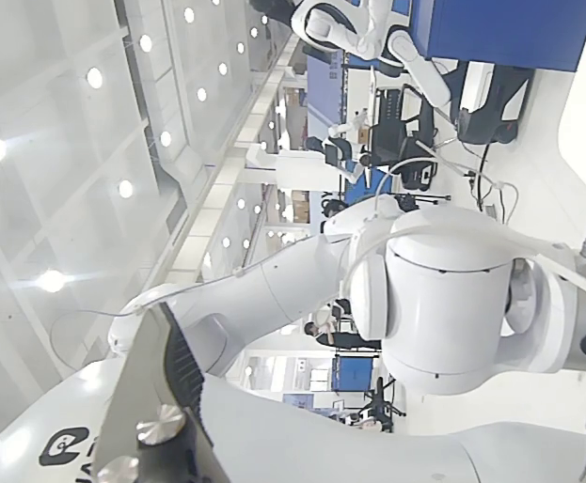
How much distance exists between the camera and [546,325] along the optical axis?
0.211 meters

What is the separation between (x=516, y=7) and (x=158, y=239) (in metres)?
4.689

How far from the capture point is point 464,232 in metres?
0.214

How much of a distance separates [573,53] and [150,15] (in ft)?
15.884

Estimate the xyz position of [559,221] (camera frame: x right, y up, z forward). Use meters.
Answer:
(1.268, 0.103, 1.761)

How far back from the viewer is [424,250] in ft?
0.712

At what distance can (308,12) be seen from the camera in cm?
188.9

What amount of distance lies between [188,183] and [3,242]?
2063 mm

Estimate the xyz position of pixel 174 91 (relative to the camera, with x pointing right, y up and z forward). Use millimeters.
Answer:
(-1220, 1679, 5434)

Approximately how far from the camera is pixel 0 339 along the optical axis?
12.193 ft

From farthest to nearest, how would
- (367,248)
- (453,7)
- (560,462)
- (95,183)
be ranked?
(95,183), (453,7), (560,462), (367,248)

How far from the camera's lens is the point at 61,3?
13.724 ft

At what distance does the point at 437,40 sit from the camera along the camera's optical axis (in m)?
1.167

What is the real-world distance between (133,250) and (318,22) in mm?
3661

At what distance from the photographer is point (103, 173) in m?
4.621

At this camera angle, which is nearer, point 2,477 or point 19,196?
point 2,477

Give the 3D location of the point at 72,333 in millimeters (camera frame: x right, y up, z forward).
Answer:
(-1792, -821, 4278)

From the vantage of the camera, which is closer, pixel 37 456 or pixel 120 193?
pixel 37 456

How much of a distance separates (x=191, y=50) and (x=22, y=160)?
253.0 centimetres

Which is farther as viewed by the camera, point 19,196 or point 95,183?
point 95,183

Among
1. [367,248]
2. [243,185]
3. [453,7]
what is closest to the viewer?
[367,248]

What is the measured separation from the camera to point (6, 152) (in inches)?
148.72

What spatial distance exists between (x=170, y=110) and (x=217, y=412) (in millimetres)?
5334
